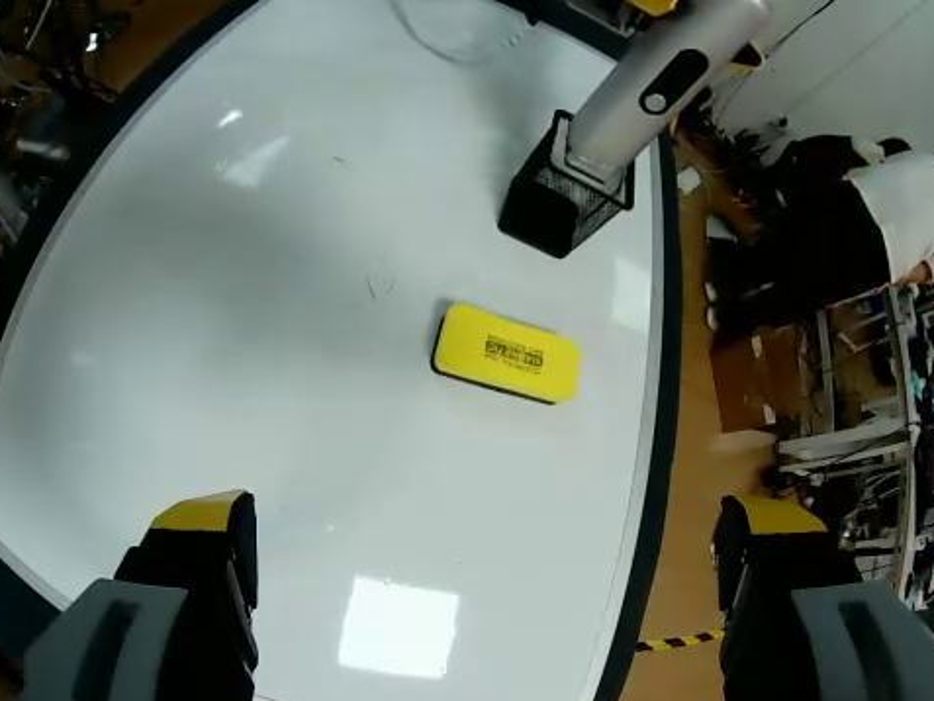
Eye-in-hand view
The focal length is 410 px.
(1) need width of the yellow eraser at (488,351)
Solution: About 5.2 centimetres.
